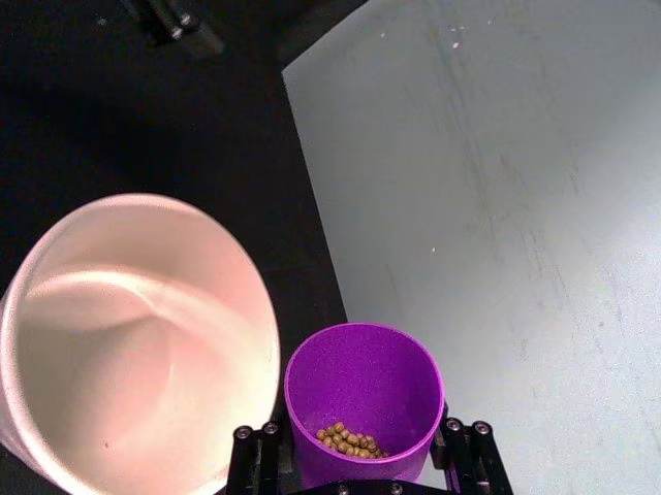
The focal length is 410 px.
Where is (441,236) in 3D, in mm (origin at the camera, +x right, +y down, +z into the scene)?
(192, -20, 700)

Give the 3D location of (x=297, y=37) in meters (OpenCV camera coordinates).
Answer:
(-0.057, -0.375, 0.718)

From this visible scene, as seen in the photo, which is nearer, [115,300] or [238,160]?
[115,300]

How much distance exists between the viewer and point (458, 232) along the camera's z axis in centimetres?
68.6

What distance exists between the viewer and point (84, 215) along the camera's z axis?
15.9cm

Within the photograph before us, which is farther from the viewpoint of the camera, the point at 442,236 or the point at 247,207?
the point at 442,236

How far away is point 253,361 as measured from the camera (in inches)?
9.02

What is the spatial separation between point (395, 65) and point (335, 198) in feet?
0.876

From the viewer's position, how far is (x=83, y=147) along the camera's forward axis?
251 mm

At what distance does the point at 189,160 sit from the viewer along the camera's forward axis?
0.327 metres

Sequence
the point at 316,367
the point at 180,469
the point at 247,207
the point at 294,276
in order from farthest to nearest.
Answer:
the point at 294,276 → the point at 247,207 → the point at 180,469 → the point at 316,367

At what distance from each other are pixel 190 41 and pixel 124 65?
115 mm

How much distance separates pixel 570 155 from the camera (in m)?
0.606

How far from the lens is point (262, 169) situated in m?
0.409

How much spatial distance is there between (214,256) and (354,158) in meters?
0.593

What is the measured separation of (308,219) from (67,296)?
0.278m

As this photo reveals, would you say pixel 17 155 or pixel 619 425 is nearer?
pixel 17 155

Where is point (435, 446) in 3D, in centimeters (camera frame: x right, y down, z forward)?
(3.6, 6.8, 13.8)

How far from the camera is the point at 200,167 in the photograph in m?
0.336

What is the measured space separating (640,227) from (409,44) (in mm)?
473

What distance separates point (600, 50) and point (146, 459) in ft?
2.410

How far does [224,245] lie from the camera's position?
0.222 metres

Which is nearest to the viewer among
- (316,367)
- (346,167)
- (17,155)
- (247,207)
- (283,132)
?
(316,367)
